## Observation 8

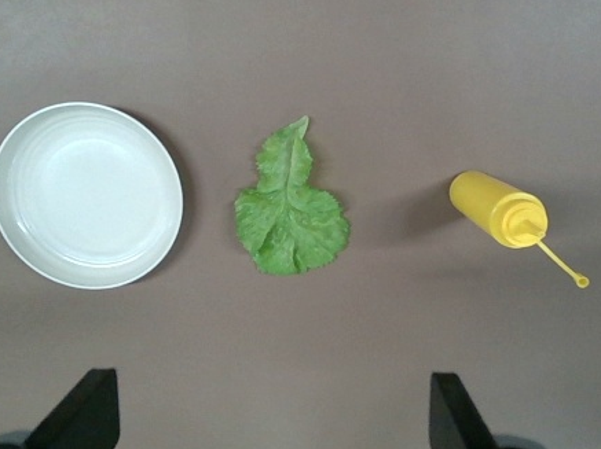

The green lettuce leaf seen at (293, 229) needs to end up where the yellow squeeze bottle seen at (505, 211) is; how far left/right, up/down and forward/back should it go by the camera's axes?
right: 177mm / up: 25mm / back: 137mm
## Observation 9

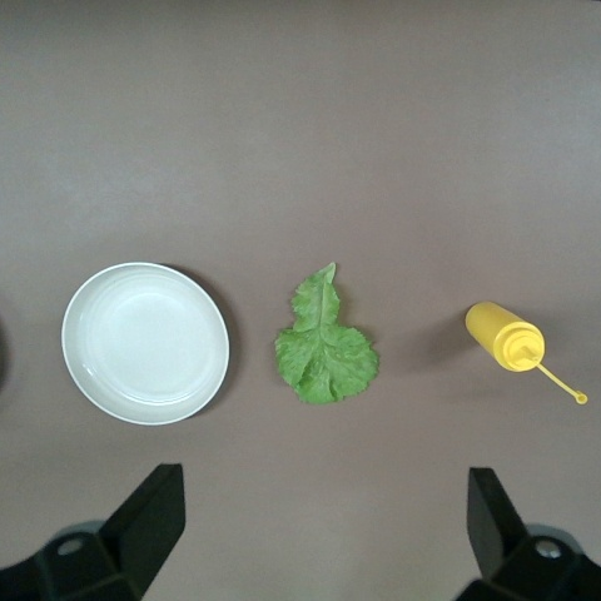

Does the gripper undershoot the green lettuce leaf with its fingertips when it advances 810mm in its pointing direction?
no
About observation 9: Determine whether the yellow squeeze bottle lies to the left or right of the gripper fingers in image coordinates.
right
